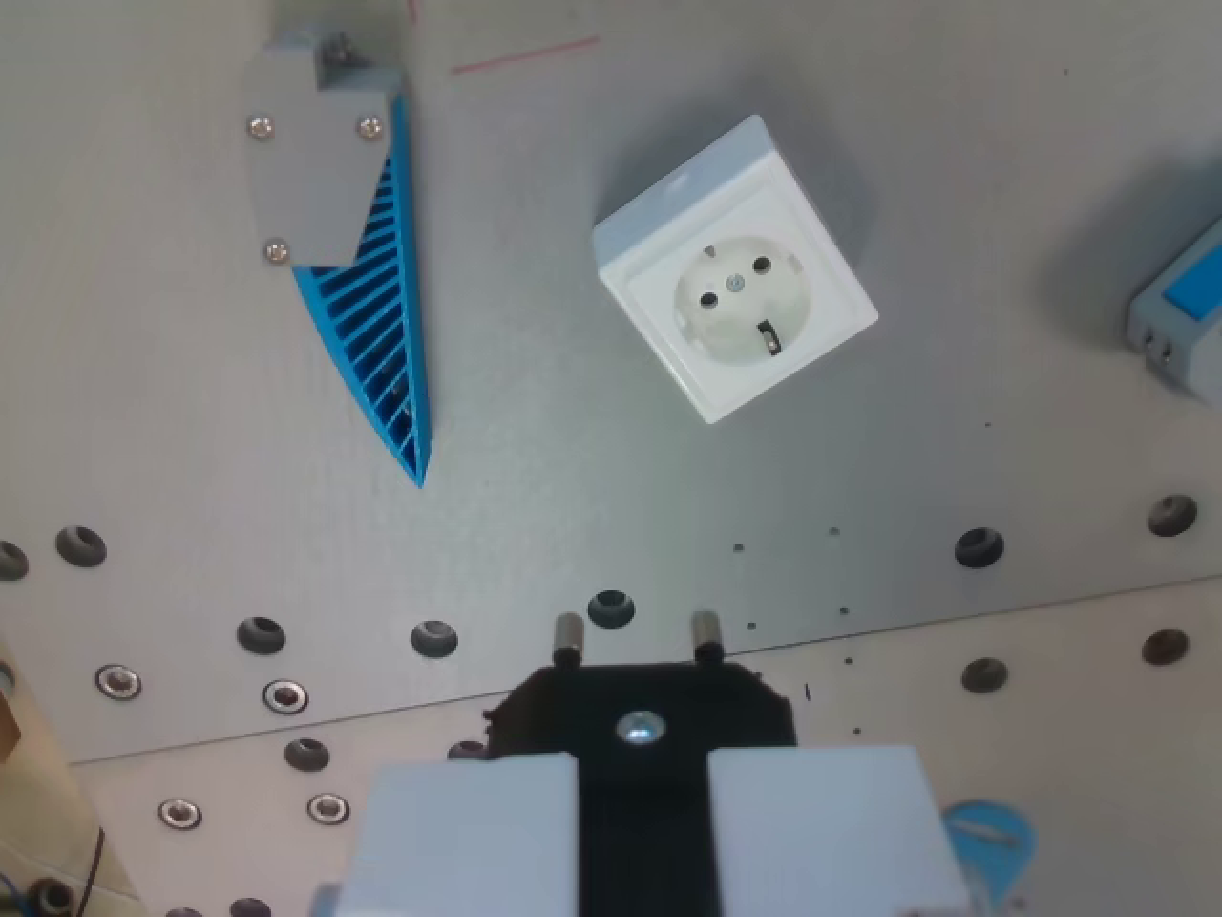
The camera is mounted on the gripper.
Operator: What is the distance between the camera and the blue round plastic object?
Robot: ~50.7 cm
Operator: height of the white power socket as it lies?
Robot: ~5.1 cm
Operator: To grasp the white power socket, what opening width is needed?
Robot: ~5.9 cm
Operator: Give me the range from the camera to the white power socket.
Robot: ~34.4 cm
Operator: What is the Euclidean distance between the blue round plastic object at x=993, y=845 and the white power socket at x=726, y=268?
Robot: ~30.4 cm
